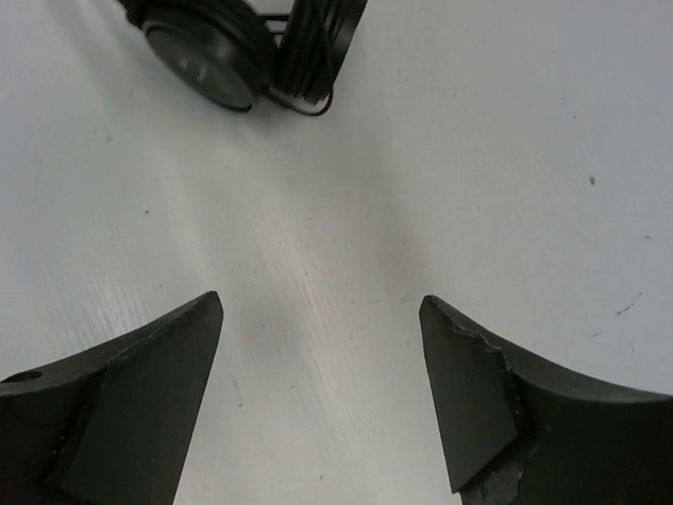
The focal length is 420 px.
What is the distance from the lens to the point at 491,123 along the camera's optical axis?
1.073 ft

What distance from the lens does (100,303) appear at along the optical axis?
248 millimetres

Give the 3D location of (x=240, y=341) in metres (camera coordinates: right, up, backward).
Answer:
(-0.061, -0.057, -0.266)

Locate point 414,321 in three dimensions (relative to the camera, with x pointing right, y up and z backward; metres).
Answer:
(0.055, -0.049, -0.296)

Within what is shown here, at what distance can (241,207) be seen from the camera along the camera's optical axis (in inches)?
10.78

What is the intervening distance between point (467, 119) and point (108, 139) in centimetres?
25.3

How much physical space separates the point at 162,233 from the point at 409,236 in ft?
0.549

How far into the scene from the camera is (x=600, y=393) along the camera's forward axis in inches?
2.55

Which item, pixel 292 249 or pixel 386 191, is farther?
pixel 386 191

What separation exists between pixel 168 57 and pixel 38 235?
0.129 m

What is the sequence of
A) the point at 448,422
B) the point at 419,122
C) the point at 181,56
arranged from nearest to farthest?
the point at 448,422, the point at 181,56, the point at 419,122

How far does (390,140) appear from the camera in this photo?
0.999ft

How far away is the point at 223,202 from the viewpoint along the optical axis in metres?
0.271

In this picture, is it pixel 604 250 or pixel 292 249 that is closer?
pixel 292 249

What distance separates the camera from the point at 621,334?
0.340 metres

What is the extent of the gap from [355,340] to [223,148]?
15.6 cm

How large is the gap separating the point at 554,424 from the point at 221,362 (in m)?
0.232

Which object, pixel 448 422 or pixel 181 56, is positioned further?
pixel 181 56

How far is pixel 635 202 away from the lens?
0.356 m

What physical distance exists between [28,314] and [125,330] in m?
0.054

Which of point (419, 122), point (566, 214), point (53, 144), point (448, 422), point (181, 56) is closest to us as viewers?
point (448, 422)

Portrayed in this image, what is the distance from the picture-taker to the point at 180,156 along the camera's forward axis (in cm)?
26.7

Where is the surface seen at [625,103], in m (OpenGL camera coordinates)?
(0.254, 0.131, -0.363)
